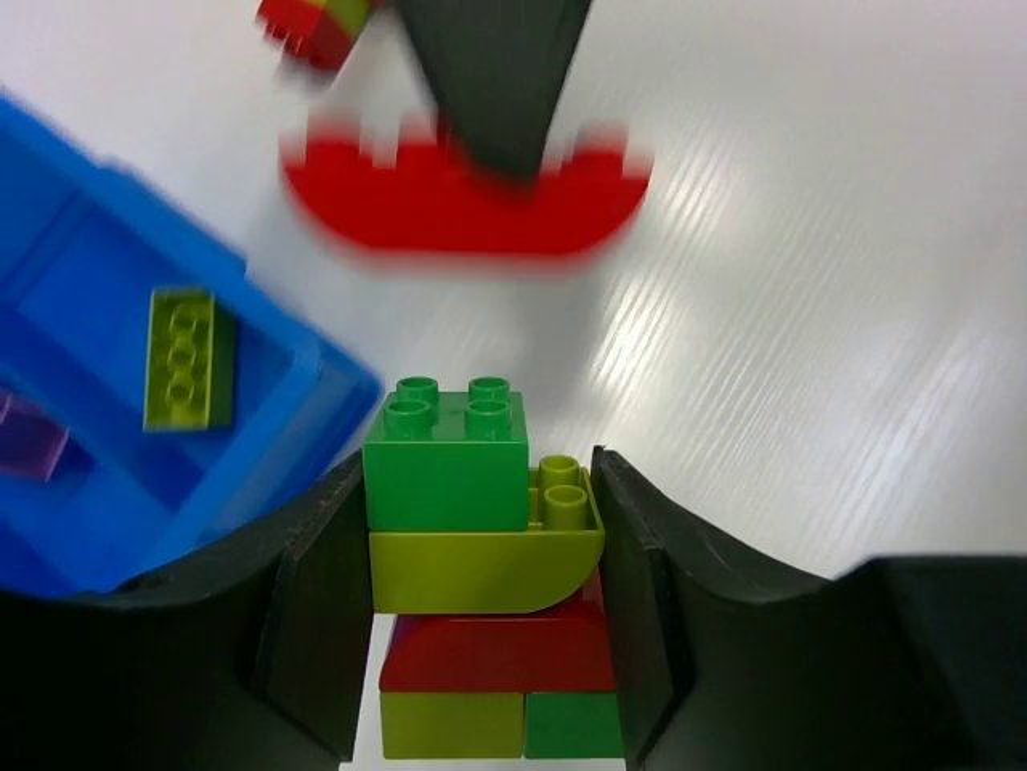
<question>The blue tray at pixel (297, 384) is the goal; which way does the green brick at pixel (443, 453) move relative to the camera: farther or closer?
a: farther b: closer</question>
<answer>a</answer>
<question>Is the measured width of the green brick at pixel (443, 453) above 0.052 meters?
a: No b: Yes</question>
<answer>a</answer>
